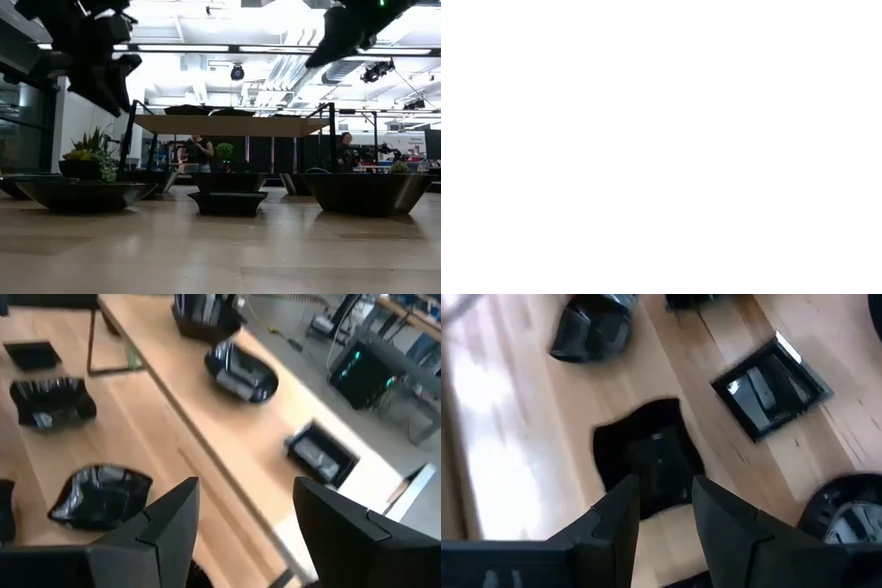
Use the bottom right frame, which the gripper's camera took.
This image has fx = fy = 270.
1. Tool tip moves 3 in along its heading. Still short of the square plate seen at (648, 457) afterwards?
Yes.
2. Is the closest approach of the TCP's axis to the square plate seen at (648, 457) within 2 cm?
No.
